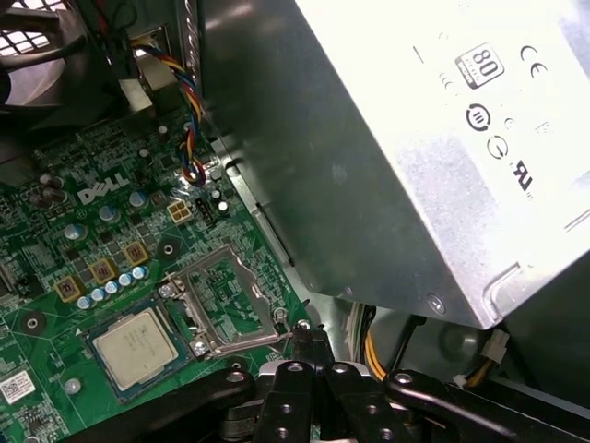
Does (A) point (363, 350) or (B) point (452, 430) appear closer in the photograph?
(B) point (452, 430)

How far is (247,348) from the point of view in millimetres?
205

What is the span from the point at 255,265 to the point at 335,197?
10.8 centimetres

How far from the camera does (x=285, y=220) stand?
0.627ft

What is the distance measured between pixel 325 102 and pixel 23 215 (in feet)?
0.591

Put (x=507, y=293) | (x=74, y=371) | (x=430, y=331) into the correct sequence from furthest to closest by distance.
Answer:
(x=430, y=331), (x=74, y=371), (x=507, y=293)

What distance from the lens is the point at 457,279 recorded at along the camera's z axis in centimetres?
7.9

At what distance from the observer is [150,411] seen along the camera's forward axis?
8.7cm

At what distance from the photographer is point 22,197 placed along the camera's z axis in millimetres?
189

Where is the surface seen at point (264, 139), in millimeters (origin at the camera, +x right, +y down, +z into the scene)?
(-12, -36, 149)

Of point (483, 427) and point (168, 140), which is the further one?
point (168, 140)

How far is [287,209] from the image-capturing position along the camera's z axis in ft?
0.569

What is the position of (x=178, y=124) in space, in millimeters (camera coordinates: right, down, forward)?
(-67, -60, 211)

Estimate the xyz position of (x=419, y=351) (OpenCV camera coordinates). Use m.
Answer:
(0.083, 0.080, 0.238)

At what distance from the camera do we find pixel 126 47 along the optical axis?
116 millimetres

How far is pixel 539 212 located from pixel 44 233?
0.706ft

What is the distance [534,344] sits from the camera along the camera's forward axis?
220 millimetres

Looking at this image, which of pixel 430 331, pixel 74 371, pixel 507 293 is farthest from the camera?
pixel 430 331

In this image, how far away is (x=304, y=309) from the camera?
215 mm

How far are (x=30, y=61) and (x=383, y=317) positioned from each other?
217 mm

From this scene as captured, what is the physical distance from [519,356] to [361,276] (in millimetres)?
176

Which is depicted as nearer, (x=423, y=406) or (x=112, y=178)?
(x=423, y=406)

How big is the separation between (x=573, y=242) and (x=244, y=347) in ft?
0.538
